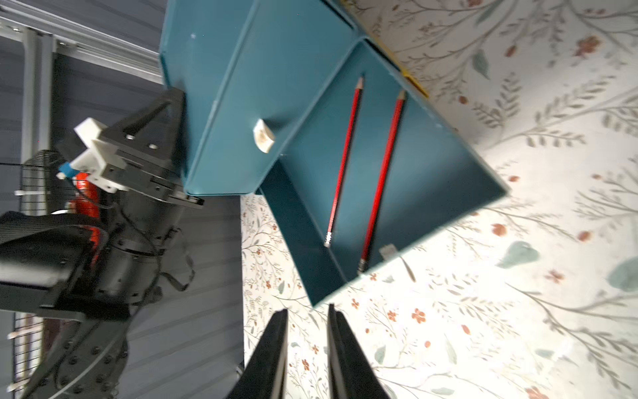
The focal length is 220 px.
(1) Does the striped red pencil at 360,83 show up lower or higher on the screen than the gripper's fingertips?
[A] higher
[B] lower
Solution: [A] higher
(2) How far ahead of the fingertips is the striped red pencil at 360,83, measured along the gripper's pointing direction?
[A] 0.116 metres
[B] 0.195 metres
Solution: [B] 0.195 metres
